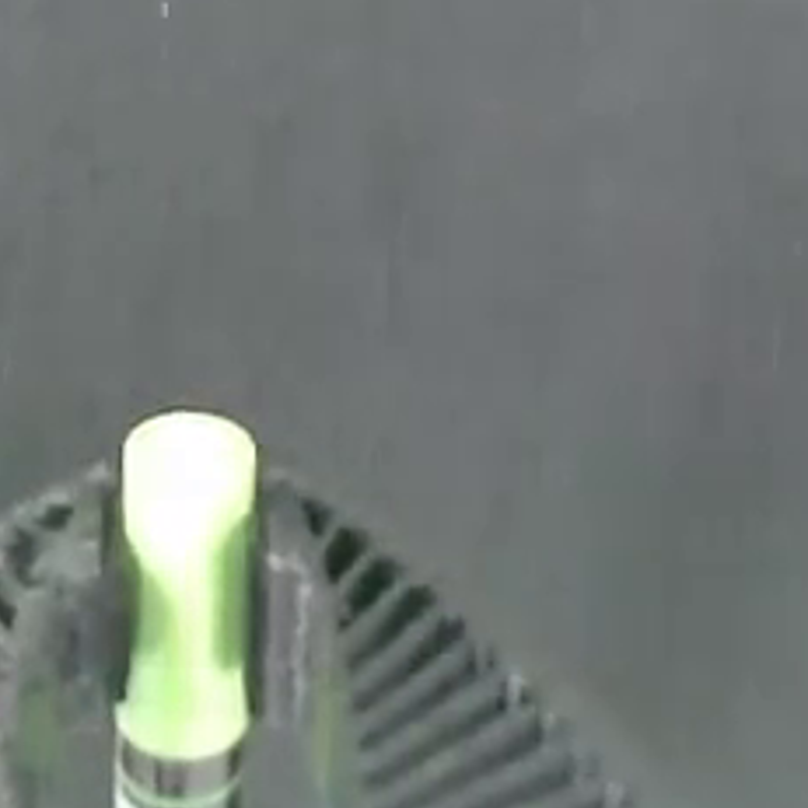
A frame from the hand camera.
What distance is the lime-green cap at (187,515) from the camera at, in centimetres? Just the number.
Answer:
12.4
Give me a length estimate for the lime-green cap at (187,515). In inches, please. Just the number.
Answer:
1.1
